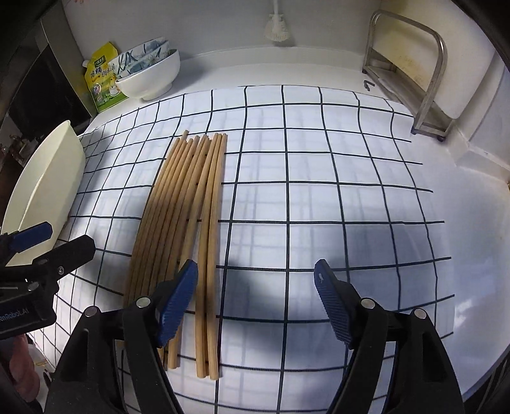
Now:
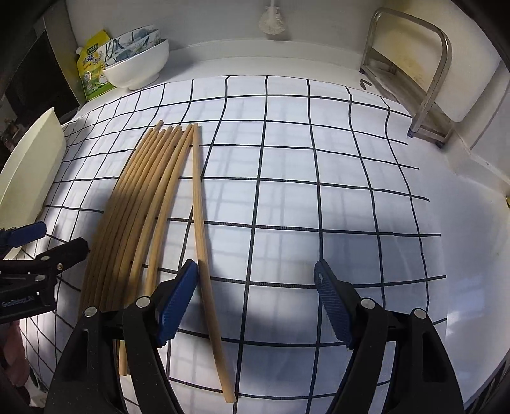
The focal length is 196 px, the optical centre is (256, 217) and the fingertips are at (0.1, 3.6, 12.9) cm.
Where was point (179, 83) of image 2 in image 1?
[198, 94]
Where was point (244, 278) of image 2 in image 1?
[284, 266]
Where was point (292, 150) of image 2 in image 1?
[312, 155]
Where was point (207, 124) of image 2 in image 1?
[232, 133]
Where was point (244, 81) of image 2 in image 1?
[261, 91]
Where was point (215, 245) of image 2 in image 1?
[255, 240]
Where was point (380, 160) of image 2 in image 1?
[388, 159]
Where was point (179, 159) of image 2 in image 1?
[212, 166]
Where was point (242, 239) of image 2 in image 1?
[278, 233]
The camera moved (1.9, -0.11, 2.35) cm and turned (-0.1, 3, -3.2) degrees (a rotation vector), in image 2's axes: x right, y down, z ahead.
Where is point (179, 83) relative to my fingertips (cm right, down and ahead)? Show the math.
Match in image 1: (198, 94)
Lens distortion: too large to triangulate
Estimated depth ≈ 20.0 cm
Right of the camera ≈ -10.2 cm
Down from the camera ≈ -17.6 cm
Offset = (right, down, depth) − fingertips = (-10.2, -17.6, 20.0) − (0.1, 3.6, 12.9) = (-10.3, -21.2, 7.1) cm
Would closing now pinch that exact spot? no
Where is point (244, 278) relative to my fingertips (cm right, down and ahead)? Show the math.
Match in image 1: (284, 266)
Lens distortion: small
Without the rotation = (284, 266) rotated by (0.1, -3, 3.2) degrees = (271, 267)
Disparity in x = 271 − 244 = 27 px
Pixels from centre = 271 − 256 = 15 px
Depth = (focal length × move right − pixels from centre × move ahead) / disparity = (196 × 1.9 − 15 × 2.35) / 27 = (372.4 − 35.25) / 27 = 337.15 / 27 = 12.5 cm
Right of the camera ≈ -0.7 cm
Down from the camera ≈ 4.1 cm
Offset = (right, down, depth) − fingertips = (-0.7, 4.1, 12.5) − (0.1, 3.6, 12.9) = (-0.8, 0.5, -0.4) cm
Would closing now pinch that exact spot? yes
